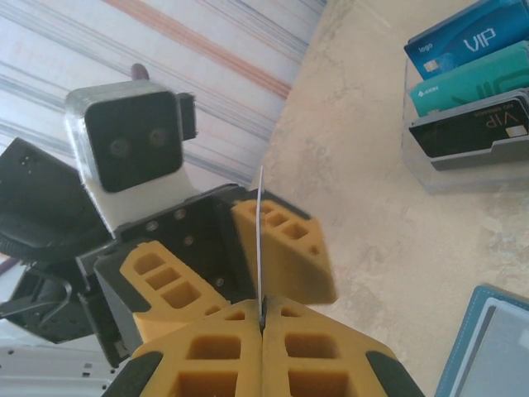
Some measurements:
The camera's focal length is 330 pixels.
Suppose I mirror this picture across its vertical axis. Would the blue VIP card at (463, 37) then appear on the left or right?
Options: left | right
Answer: left
Nudging the blue VIP card at (463, 37) sideways with fingers on its right side in the camera's view: away from the gripper or toward the gripper?
Options: toward the gripper | away from the gripper
Answer: toward the gripper
In a left-right flipped copy of this image, is the dark card at (471, 124) to the right or left of the gripper?
Options: left | right
Answer: left
In the camera view, which side of the dark card at (471, 124), right or left, faces toward the gripper?
Options: right | left
Answer: left
Between saying the teal card at (475, 83) is on the photo's right and saying it is on the photo's left, which is the mistake, the second or the first?
Options: the first | the second
Answer: the second
